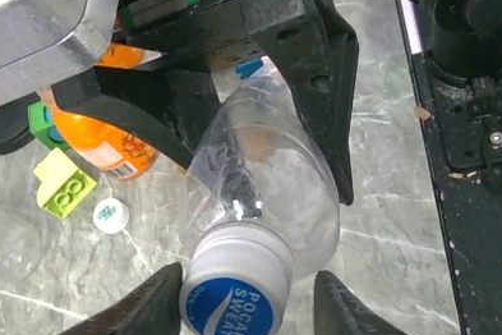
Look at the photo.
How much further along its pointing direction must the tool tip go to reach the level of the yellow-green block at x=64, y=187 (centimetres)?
22.8 centimetres
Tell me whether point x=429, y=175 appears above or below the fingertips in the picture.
Above
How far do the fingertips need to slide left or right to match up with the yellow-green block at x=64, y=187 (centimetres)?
18.3 centimetres left
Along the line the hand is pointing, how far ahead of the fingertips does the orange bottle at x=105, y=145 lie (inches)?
8.9 inches
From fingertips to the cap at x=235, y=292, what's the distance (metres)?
0.017 metres
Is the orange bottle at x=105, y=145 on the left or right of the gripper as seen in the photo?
Left
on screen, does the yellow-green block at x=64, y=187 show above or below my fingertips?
Above
